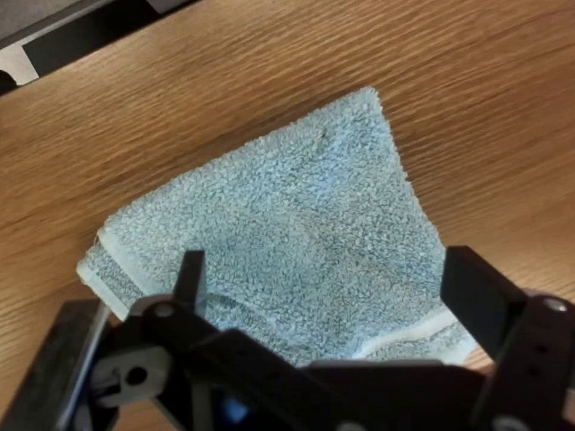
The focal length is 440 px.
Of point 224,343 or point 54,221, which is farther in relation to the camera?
point 54,221

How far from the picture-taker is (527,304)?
0.114 meters

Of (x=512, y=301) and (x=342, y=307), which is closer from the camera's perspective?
(x=512, y=301)

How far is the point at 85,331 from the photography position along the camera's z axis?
9.9cm

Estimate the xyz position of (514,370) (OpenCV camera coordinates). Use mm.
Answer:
(43, 29, 87)

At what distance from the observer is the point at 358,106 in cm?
21.9

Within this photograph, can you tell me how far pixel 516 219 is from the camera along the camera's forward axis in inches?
10.91

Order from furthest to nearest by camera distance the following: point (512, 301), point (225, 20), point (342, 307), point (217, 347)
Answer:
1. point (342, 307)
2. point (225, 20)
3. point (512, 301)
4. point (217, 347)

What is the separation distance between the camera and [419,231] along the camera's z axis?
24.6cm

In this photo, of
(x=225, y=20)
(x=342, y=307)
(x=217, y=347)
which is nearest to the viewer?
(x=217, y=347)

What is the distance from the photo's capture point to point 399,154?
252 mm

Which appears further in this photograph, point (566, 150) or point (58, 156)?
point (566, 150)

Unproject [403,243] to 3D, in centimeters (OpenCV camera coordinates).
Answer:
(6.4, 1.6, 24.8)

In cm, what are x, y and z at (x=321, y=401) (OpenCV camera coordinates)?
(0.6, 3.2, 7.7)

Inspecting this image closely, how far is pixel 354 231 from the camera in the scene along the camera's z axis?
0.246m

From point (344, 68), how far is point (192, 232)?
0.119 m

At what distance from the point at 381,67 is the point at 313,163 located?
0.064 m

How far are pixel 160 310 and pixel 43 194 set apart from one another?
0.517 ft

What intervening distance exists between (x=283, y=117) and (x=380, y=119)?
5.0cm

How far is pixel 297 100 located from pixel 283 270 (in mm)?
94

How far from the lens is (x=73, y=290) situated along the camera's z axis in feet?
0.818

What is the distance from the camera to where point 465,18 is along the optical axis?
9.26 inches

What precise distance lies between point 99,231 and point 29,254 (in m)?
0.045
